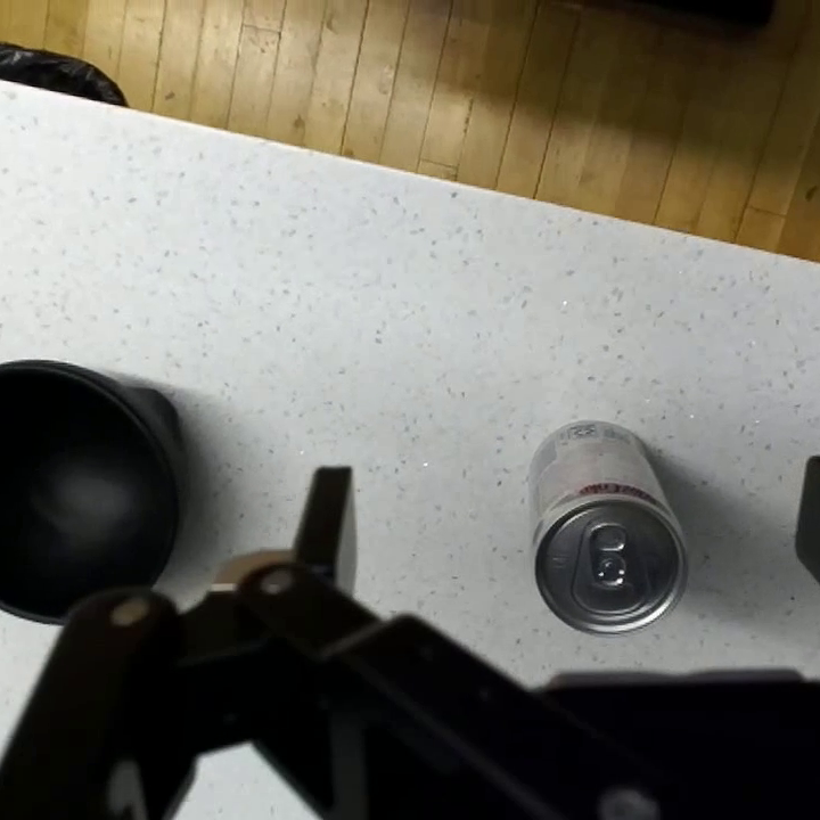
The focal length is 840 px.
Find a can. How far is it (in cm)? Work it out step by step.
Pixel: (609, 533)
Endpoints: (534, 532), (676, 521)
Apparent span = sqrt((676 - 534)**2 + (532 - 521)**2) = 142 px
True span ~ 5.0 cm
Distance = focal length * true span / apparent span = 840 * 5.0 / 142 = 29.6 cm
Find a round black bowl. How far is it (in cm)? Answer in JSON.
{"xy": [47, 462], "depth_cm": 41.0}
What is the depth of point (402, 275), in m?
0.39
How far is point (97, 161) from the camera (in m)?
0.39
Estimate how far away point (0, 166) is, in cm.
39.7
